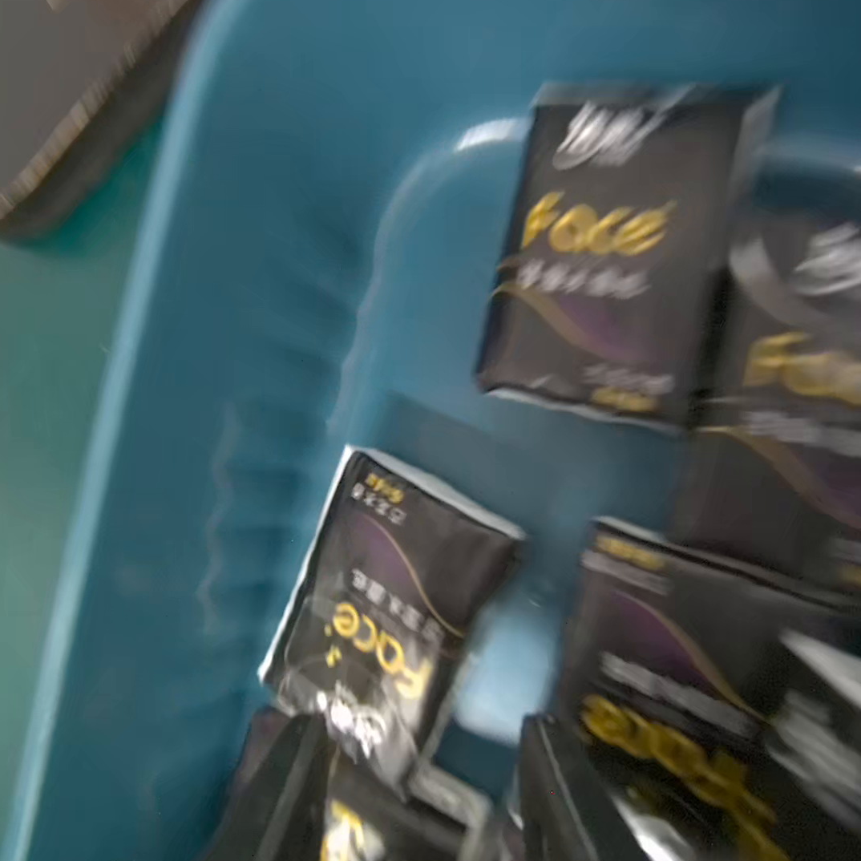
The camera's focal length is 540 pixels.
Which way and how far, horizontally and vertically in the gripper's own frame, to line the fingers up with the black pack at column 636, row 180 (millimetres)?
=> The gripper should go 47 mm to the right and 84 mm up.
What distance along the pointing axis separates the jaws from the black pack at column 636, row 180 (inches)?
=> The black pack at column 636, row 180: 2.3 in.
